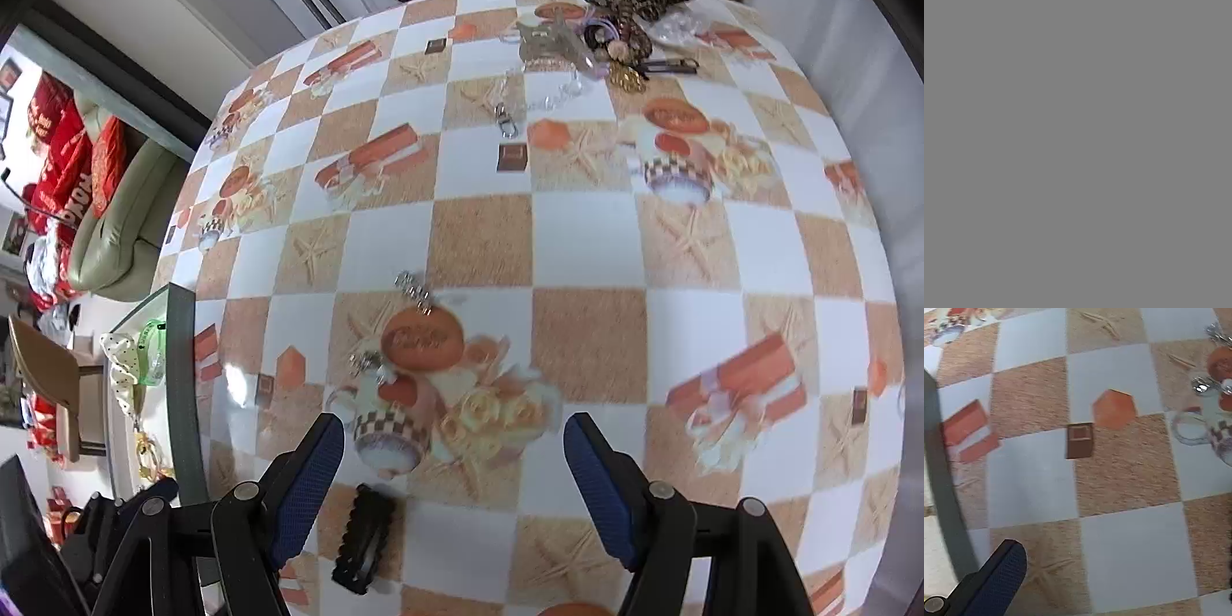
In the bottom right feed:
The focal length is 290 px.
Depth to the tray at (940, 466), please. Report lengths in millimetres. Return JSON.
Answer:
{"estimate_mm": 203}
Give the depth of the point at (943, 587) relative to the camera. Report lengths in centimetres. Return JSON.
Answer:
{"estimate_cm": 18.7}
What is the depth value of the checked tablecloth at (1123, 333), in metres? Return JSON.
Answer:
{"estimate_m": 0.224}
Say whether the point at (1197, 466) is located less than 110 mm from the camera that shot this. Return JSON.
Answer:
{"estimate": false}
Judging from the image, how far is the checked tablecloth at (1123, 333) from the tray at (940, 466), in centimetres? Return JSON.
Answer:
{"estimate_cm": 17.8}
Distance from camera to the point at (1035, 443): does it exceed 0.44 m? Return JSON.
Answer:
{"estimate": false}
